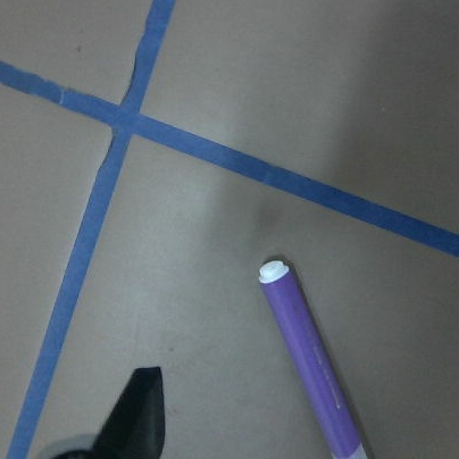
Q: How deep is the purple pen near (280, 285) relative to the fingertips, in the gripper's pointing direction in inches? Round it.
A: about 3 in
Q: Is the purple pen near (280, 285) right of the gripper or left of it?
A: left
